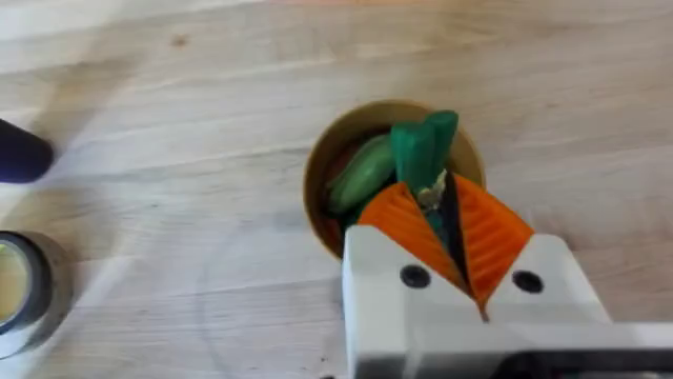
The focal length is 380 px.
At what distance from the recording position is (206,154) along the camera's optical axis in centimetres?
40.6

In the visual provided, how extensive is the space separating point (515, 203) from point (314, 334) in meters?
0.230

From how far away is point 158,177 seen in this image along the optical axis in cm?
40.4

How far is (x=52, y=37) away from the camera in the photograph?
453 millimetres

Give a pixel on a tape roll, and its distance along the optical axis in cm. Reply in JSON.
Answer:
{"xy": [21, 290], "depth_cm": 33.9}

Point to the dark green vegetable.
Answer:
[423, 156]

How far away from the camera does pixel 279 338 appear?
1.181ft

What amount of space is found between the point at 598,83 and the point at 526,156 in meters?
0.111

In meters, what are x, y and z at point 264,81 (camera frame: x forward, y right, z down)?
(0.421, -0.076, -0.123)

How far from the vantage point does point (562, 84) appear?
39.5 centimetres

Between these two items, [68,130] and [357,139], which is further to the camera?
[68,130]

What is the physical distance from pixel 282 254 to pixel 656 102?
40.4 cm

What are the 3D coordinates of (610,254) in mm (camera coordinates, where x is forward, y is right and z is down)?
(358, 259, 57)

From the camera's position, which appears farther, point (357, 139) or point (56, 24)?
point (56, 24)

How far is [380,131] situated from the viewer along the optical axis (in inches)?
13.02

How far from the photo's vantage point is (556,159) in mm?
378

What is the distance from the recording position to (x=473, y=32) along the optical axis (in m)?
0.416

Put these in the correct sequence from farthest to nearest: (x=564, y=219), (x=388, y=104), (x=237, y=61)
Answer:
(x=237, y=61), (x=564, y=219), (x=388, y=104)

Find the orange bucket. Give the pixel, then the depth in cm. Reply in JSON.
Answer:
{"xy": [328, 158], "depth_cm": 32.8}

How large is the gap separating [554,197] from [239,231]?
1.021 feet
